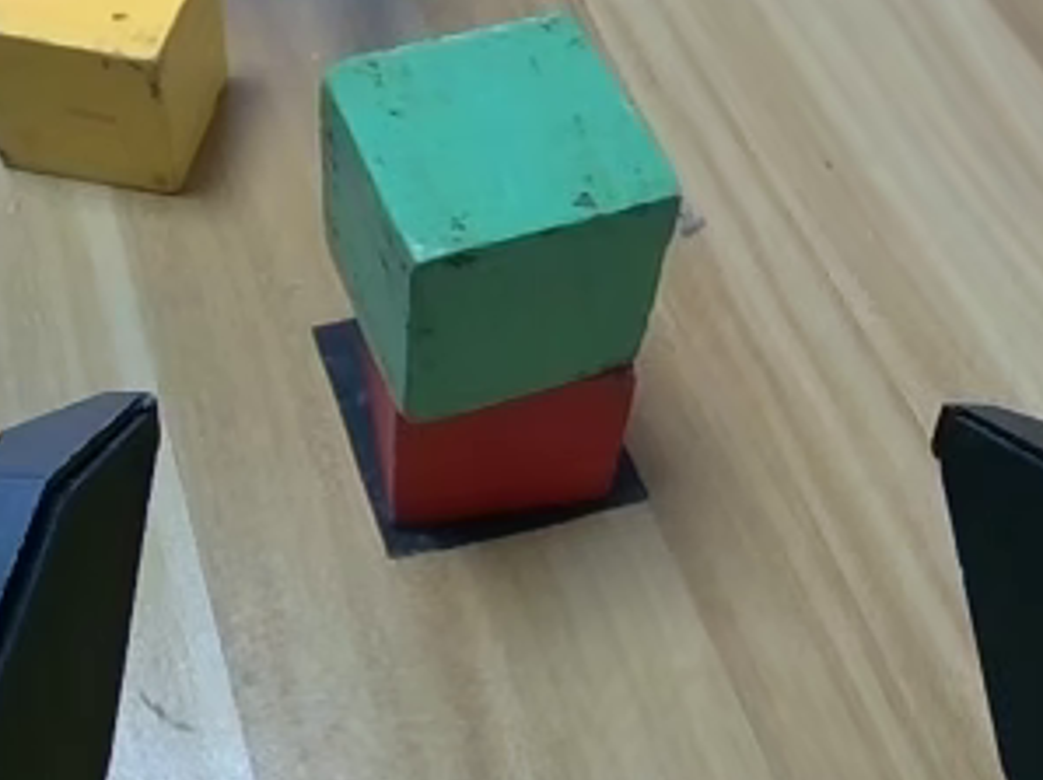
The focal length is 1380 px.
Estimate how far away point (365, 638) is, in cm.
22.8
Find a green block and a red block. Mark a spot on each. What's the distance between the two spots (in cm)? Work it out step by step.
Green block: at (505, 211), depth ≈ 18.8 cm
Red block: at (505, 452), depth ≈ 22.8 cm
Gap in the image plane ≈ 3.5 cm
Depth gap = 22.8 − 18.8 = 4.0 cm
Straight-line distance = √(gap in the image plane² + depth gap²) = √(3.5² + 4.0²) = 5.3 cm
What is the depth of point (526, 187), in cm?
19.0
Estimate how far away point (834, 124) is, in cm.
30.6
